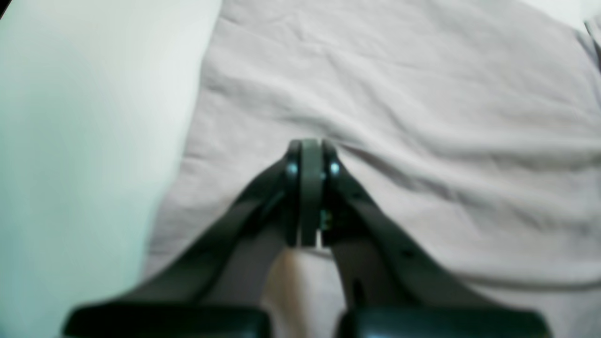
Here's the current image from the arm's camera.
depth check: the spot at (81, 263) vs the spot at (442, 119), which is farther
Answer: the spot at (442, 119)
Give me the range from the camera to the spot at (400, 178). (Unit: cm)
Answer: approx. 19.5 centimetres
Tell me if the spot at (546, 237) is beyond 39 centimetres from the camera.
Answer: no
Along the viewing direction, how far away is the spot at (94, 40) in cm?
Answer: approx. 19.3 centimetres
